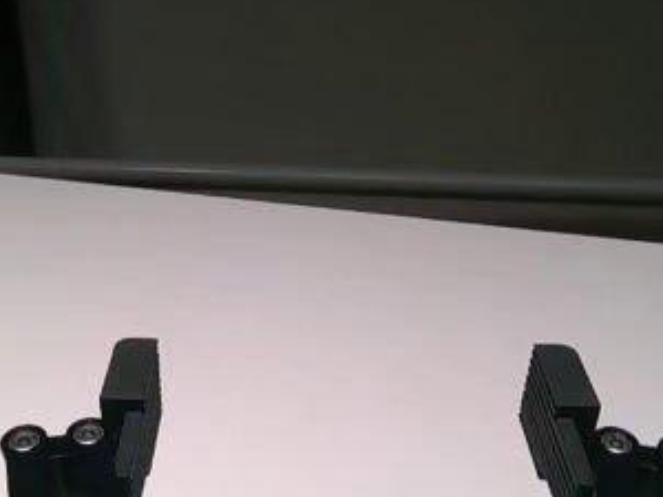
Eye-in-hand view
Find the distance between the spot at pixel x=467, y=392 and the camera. Depth: 33.8 centimetres.
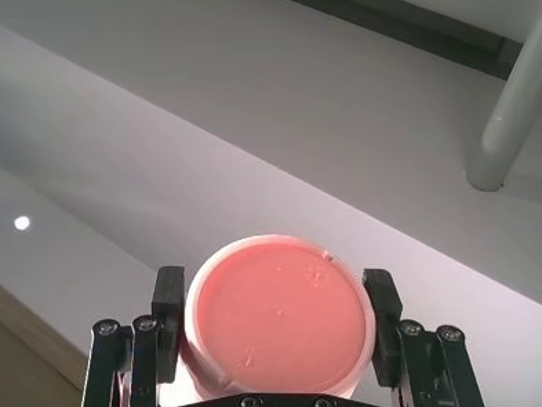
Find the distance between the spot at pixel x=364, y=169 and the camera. Depth: 73.4 centimetres.
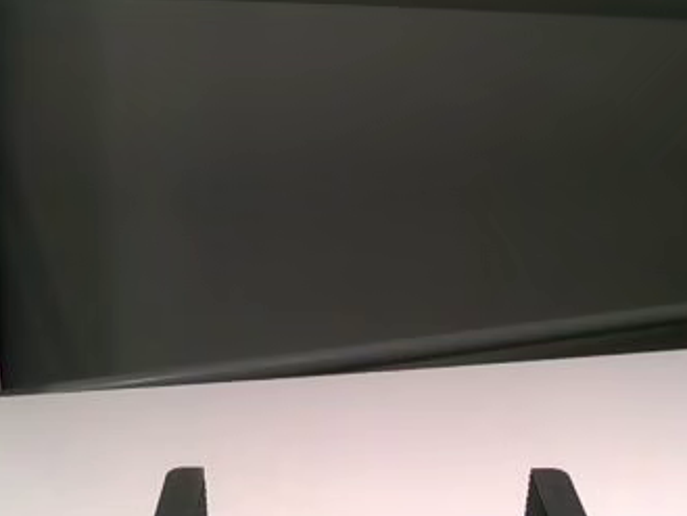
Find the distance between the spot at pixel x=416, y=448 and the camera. Depth: 39.2 centimetres.
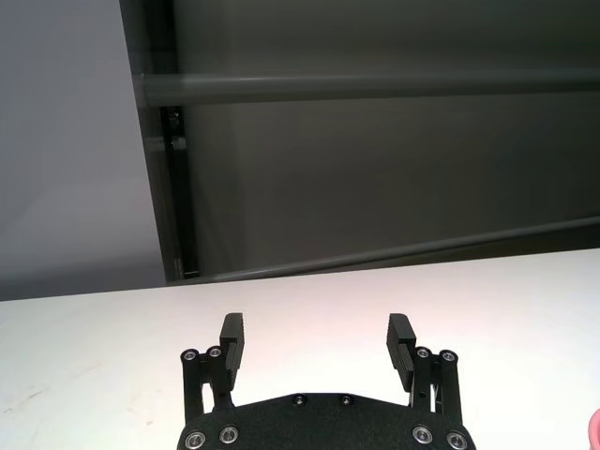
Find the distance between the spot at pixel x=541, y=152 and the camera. Depth: 104.3 centimetres.
